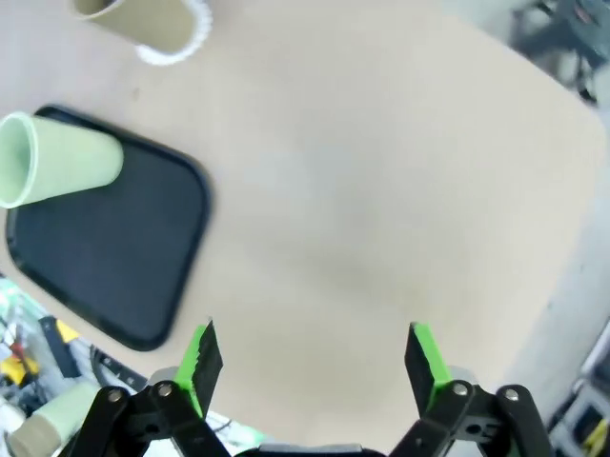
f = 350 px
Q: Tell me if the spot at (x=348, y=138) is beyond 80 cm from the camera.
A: Nope.
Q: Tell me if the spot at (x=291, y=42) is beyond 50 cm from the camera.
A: Nope.
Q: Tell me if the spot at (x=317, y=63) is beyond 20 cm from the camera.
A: Yep.
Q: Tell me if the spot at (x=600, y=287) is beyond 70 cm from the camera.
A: Yep.
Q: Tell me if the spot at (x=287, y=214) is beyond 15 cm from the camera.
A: Yep.
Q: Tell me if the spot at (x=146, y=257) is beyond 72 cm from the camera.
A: Nope.
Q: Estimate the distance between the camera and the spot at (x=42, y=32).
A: 35.0 cm.
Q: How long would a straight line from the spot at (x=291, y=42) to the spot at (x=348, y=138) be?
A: 12.8 cm.
